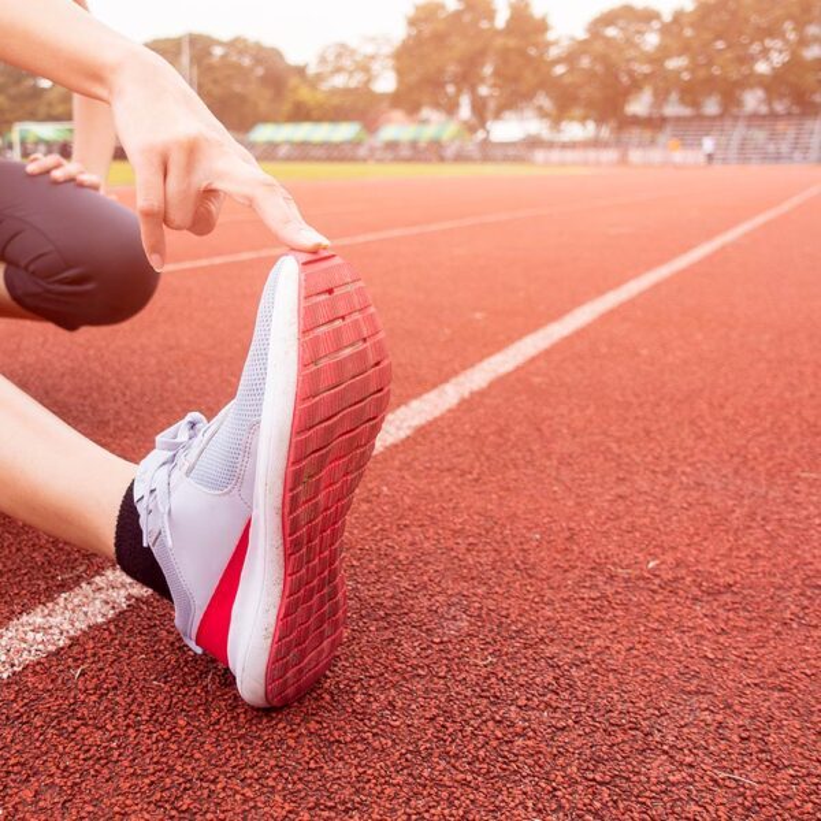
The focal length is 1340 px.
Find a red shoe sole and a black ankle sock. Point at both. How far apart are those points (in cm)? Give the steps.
Red shoe sole: pixel (323, 467), depth ~ 75.7 cm
Black ankle sock: pixel (136, 550), depth ~ 80.6 cm
Gap across the image ~ 12.7 cm
Depth gap = 80.6 - 75.7 = 4.9 cm
Straight-line distance = sqrt(gap across the image**2 + depth gap**2) = sqrt(12.7**2 + 4.9**2) = 13.6 cm
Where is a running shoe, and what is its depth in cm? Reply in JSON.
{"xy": [274, 486], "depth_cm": 73.9}
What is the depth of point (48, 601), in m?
0.929
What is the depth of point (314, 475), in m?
0.751
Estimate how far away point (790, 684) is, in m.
0.873
